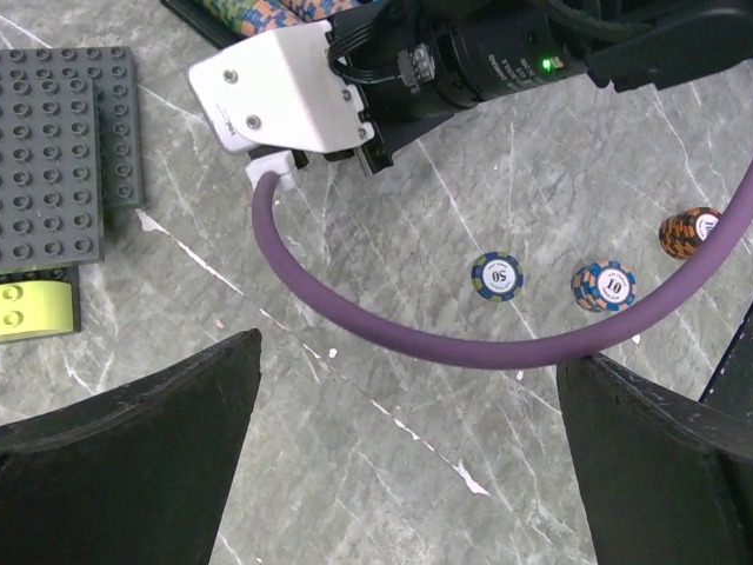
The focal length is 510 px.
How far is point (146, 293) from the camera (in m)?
0.35
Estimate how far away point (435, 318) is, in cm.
38.9
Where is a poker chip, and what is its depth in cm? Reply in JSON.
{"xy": [497, 273], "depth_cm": 40.0}
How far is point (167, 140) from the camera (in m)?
0.38
